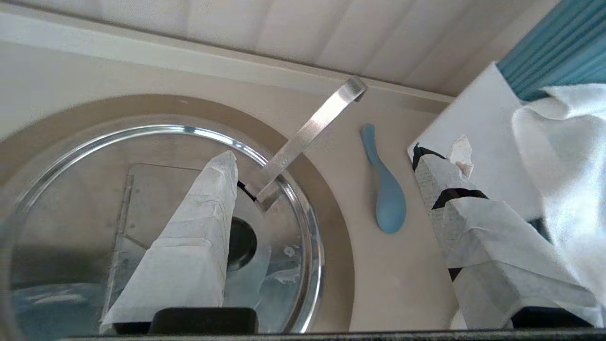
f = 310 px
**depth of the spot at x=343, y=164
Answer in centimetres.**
roughly 36.4cm

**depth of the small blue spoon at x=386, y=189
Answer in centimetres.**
roughly 36.4cm

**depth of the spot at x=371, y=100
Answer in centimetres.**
roughly 43.6cm

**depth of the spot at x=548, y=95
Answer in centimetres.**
roughly 27.7cm

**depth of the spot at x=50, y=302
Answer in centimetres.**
roughly 19.9cm

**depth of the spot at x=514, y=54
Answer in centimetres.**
roughly 28.4cm

